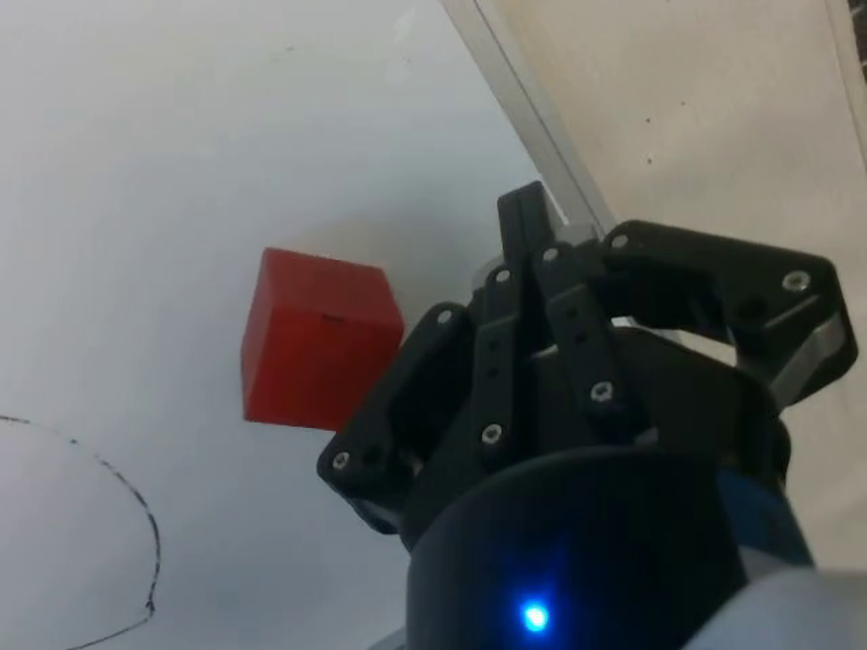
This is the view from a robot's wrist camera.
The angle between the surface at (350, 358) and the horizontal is 1°.
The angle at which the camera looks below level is 56°.
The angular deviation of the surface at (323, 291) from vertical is 0°.
